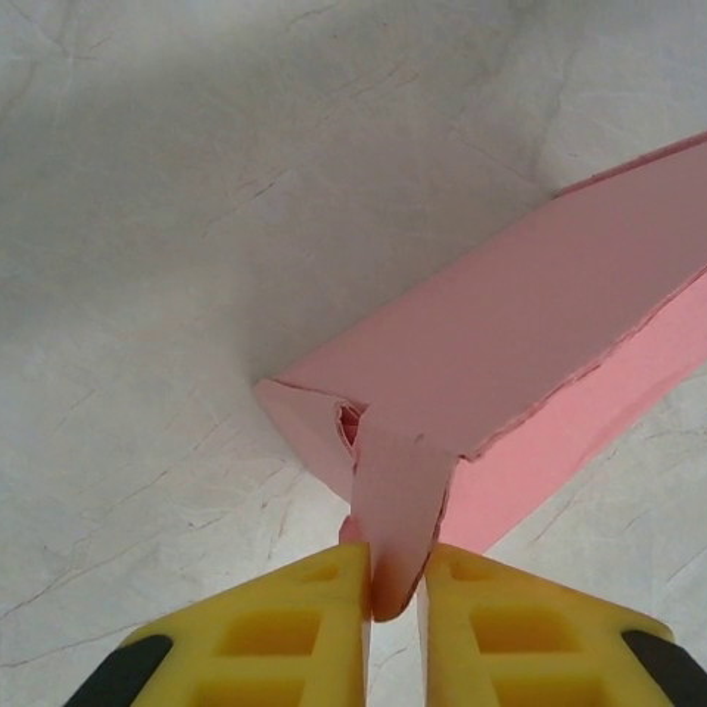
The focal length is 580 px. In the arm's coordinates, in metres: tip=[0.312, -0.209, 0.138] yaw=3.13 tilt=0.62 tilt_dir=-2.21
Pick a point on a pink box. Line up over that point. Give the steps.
Pink box: at (454, 408)
Where the gripper would land: (394, 574)
Offset right in the picture ≈ 0.007 m
Offset up in the picture ≈ 0.027 m
Picture right, in the arm's axes = (cos(yaw), sin(yaw)) = (cos(3.13), sin(3.13)) = (-1.000, 0.012)
Picture up, in the arm's axes = (-sin(yaw), cos(yaw)) = (-0.012, -1.000)
Move = offset right · picture right + offset up · picture up = 0.007 · (-1.000, 0.012) + 0.027 · (-0.012, -1.000) = (-0.007, -0.027) m
Target = tip + move = (0.312, -0.209) + (-0.007, -0.027) = (0.305, -0.236) m
Length of the move = √((-0.007)² + (-0.027)²) = 0.028 m
Lined up to begin with (within 0.02 m)? 0.028 ≥ 0.02, so no
